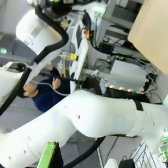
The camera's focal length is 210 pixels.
Pick the farther one: the spot at (10, 46) or the spot at (25, 155).
I think the spot at (10, 46).
I'd like the distance from the camera to the spot at (33, 32). [centimetres]
Maybe 69.7 cm.
Check if the spot at (151, 20) is closer to camera than the spot at (157, 123). (Y/N)
Y.
what is distance of the spot at (146, 134) to the camera
[centimetres]
64.1 cm, roughly.
Would you say the spot at (100, 55) sits under 300 cm away from the camera? (Y/N)
Y.
What's the distance between the spot at (33, 32) and the spot at (100, 55)? [centimetres]
I'd say 168.8 cm.
